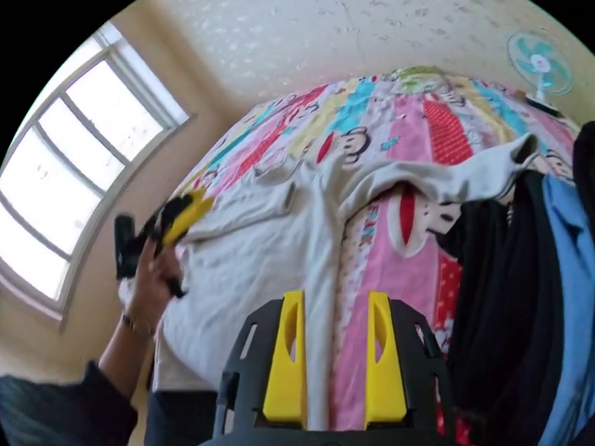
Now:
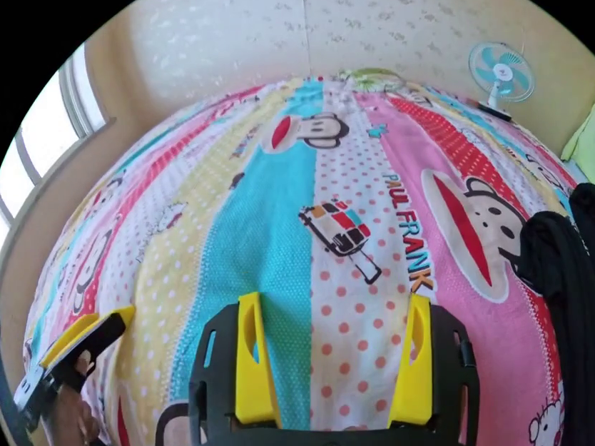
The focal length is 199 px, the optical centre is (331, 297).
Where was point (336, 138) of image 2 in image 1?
[358, 153]
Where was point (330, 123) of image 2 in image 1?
[358, 139]
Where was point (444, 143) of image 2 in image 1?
[440, 149]
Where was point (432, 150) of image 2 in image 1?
[423, 159]
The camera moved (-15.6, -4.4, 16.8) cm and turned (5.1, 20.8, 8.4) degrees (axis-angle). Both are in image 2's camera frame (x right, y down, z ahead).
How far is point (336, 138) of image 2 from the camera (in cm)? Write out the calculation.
Match in image 1: (358, 153)
Lens distortion: too large to triangulate
Depth ≈ 28.4 cm
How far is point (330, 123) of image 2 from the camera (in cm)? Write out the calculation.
Match in image 1: (358, 139)
Lens distortion: too large to triangulate
Depth ≈ 31.5 cm
